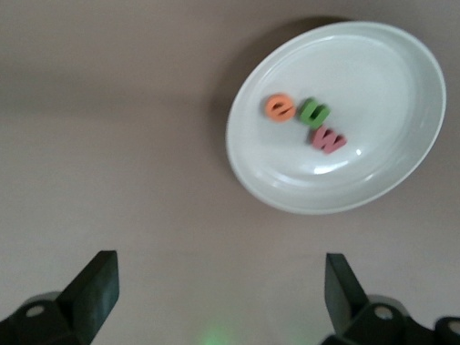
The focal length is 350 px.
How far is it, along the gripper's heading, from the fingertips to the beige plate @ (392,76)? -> 160 mm ahead.
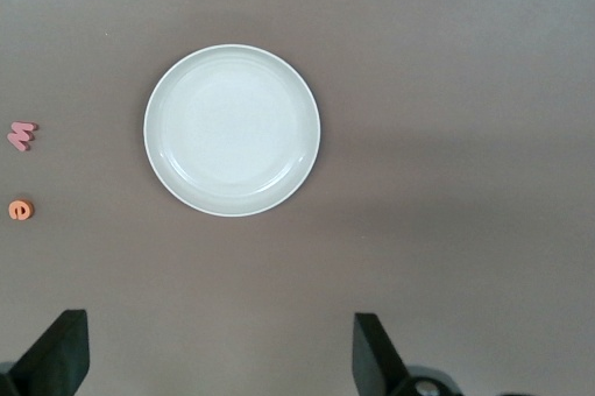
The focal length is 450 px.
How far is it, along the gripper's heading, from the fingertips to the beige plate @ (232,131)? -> 374 mm ahead.
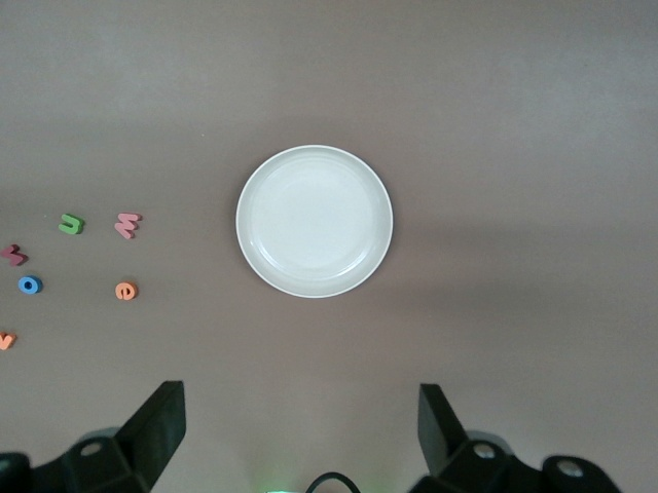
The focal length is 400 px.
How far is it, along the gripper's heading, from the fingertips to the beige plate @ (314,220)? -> 370 mm ahead.
